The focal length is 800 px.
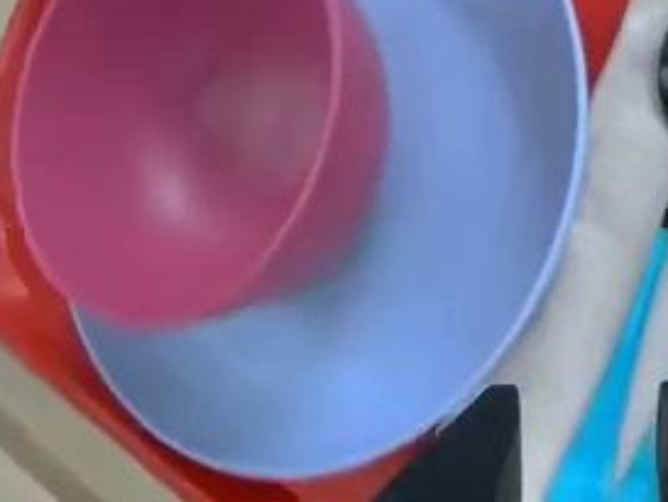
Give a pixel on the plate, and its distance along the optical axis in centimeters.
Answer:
(449, 253), 30.3 centimeters

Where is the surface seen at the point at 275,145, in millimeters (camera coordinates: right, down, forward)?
(-23, -45, 352)

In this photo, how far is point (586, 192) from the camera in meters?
0.271

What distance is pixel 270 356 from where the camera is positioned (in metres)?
0.341

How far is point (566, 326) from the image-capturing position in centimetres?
26.9

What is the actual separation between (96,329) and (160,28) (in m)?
0.133

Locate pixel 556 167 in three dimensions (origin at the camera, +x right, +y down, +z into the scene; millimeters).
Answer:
(79, -30, 272)

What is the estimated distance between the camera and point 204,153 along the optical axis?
35.2cm

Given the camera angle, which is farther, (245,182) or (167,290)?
(245,182)

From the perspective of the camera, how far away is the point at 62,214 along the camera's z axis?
32.4 cm

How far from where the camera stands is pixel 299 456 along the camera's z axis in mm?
302

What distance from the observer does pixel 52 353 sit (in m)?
0.419

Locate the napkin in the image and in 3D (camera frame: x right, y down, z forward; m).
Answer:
(622, 204), at (0.100, -0.017, 0.263)

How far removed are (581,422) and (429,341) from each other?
6.7 cm

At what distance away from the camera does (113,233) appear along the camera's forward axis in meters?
0.328

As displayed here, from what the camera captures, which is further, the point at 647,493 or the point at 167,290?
the point at 167,290

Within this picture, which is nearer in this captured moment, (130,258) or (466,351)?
(466,351)

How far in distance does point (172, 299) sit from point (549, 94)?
0.504 ft

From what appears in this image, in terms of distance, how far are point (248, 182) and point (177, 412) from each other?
101 mm
